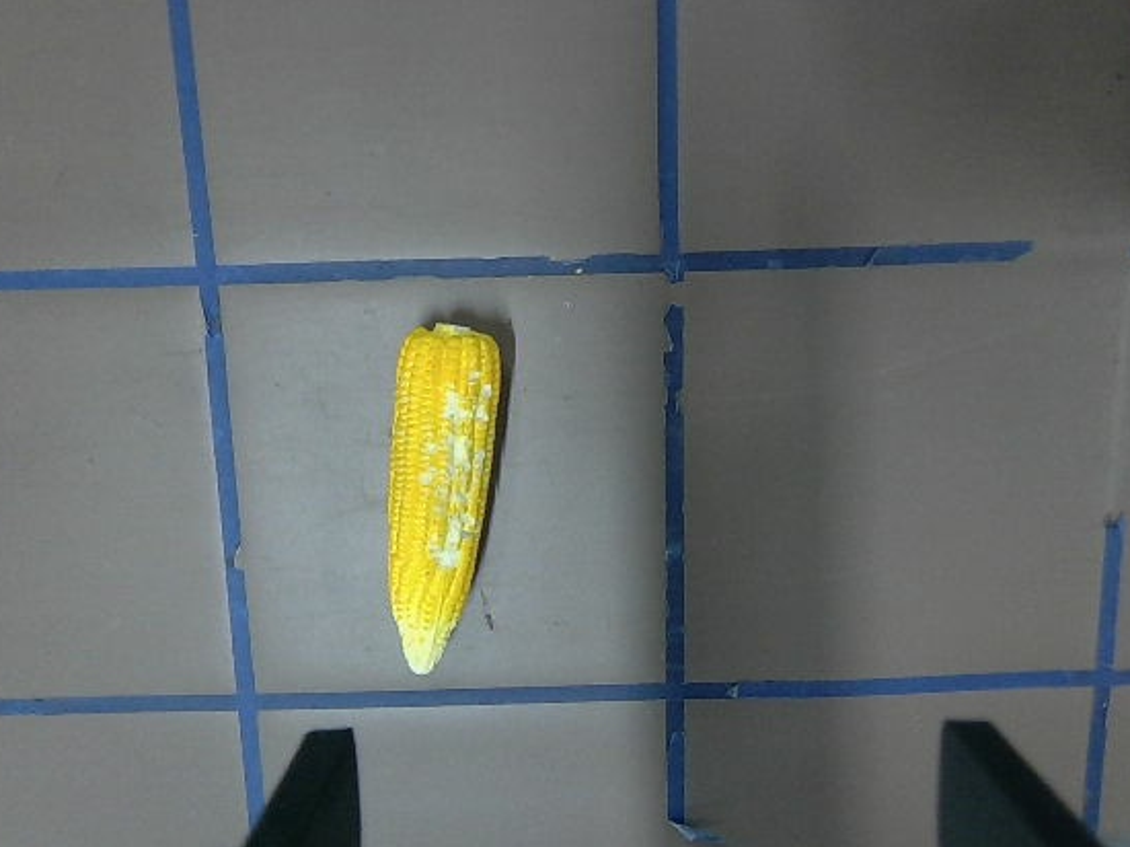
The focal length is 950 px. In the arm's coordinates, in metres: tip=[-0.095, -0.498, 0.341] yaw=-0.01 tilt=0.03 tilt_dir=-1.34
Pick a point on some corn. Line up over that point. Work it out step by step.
Corn: pixel (448, 371)
Going straight down, the gripper lands at: (589, 419)
Offset right in the picture ~ -0.068 m
Offset up in the picture ~ 0.032 m
Picture right, in the arm's axes = (cos(yaw), sin(yaw)) = (cos(-0.01), sin(-0.01)) = (1.000, -0.010)
Picture up, in the arm's axes = (-sin(yaw), cos(yaw)) = (0.010, 1.000)
Move = offset right * picture right + offset up * picture up = -0.068 * (1.000, -0.010) + 0.032 * (0.010, 1.000) = (-0.068, 0.033) m
Target = tip + move = (-0.095, -0.498) + (-0.068, 0.033) = (-0.163, -0.465) m
Length of the move = sqrt((-0.068)**2 + 0.033**2) = 0.076 m
Lined up already (within 0.02 m)? 0.076 >= 0.02, so no
